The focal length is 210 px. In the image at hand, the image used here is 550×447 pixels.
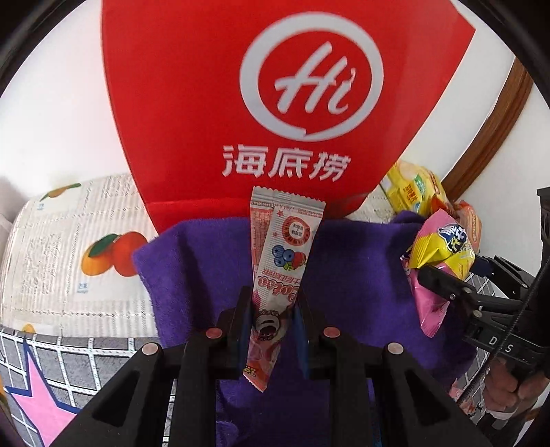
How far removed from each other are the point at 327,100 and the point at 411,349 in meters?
0.245

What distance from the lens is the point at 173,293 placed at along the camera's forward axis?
0.434 feet

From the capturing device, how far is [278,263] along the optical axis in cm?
9.5

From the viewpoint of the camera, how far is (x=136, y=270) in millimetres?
139

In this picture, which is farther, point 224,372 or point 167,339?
point 167,339

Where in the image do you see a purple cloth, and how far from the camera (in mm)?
(193, 268), 157 mm

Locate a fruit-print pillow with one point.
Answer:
[69,254]

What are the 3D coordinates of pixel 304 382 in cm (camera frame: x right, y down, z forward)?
(2.7, 11.8, 14.3)

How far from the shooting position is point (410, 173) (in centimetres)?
26.6

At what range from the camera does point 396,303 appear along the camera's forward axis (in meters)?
0.200

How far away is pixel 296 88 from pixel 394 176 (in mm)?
262

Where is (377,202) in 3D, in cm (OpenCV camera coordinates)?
(16.3, -5.7, 29.3)

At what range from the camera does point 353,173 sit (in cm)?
16.4

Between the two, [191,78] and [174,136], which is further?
[174,136]

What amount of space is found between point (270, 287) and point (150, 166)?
10.8cm

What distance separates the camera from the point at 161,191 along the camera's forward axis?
14.2 centimetres

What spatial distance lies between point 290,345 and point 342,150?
0.156 meters

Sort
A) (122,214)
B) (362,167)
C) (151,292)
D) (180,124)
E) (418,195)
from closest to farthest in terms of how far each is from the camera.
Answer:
(180,124) < (151,292) < (362,167) < (122,214) < (418,195)

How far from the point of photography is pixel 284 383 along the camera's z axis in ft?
0.458
